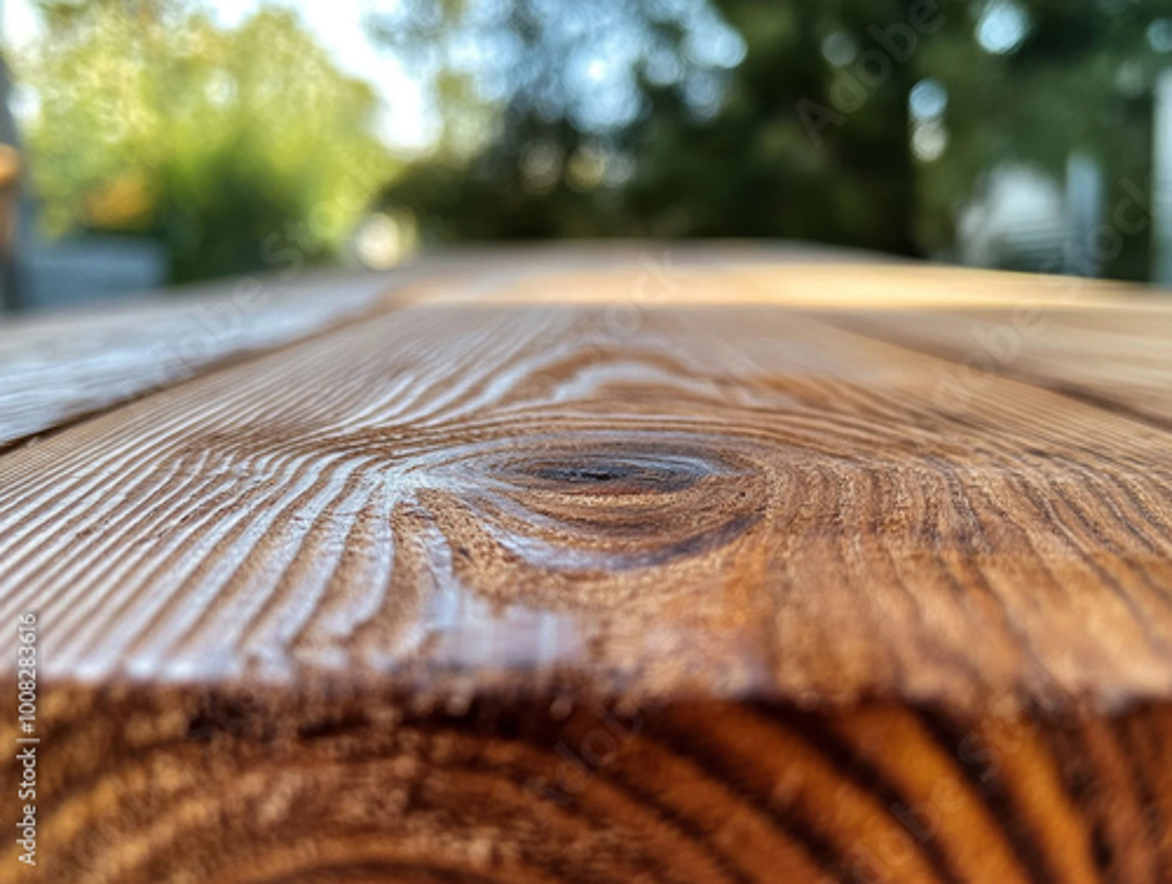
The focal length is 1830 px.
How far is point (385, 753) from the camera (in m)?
0.157
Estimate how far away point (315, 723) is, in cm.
15.7
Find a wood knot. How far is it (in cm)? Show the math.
Position in the image: (594, 505)
Edges: (432, 514), (767, 495)
Size in the image = sqrt((767 - 432)^2 + (514 - 495)^2) = 336 px
True size: about 4.0 cm
Depth = focal length * true size / size in the image = 1830 * 4.0 / 336 = 21.8 cm
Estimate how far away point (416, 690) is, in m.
0.157
